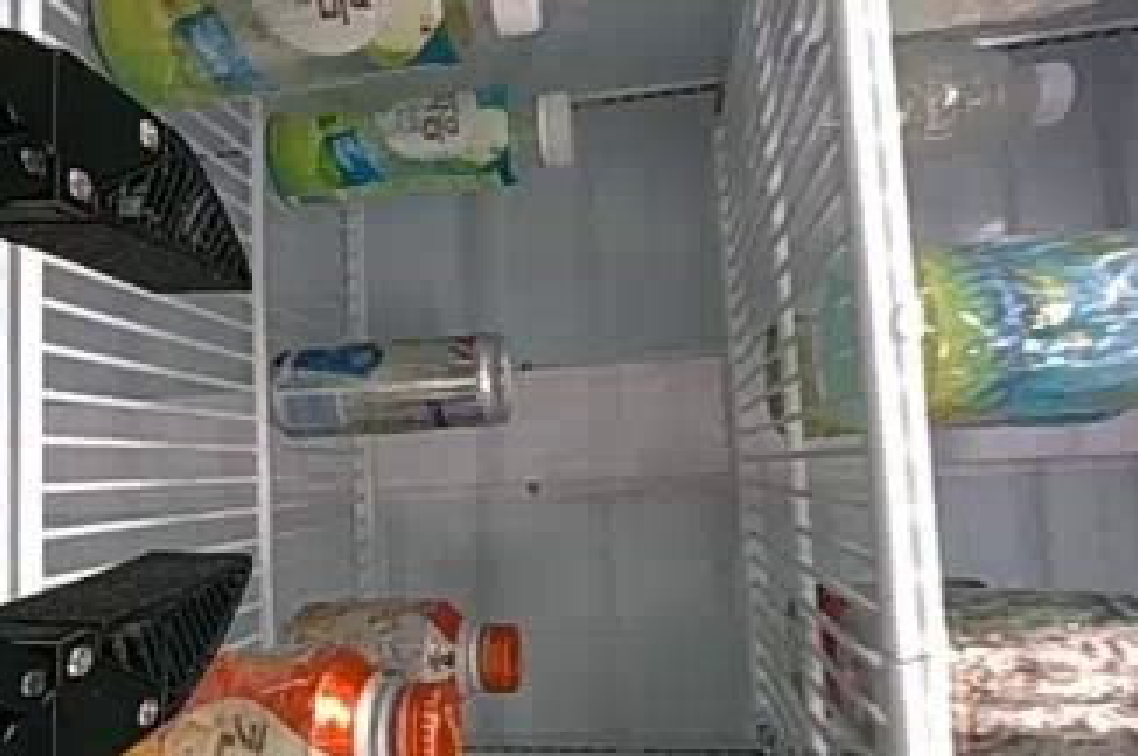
Depth reading at the silver can at pixel (393, 386) (centimeters)? No need to be exact. Leave out the unit.
Answer:
42
Give me the longest visible dimension of the silver can at pixel (393, 386). Report lengths in centimeters. No need to be exact. Leave out the unit.
Answer:
13
Exceeds 3 centimeters in width: the silver can at pixel (393, 386)? (Y/N)
Answer:
Y
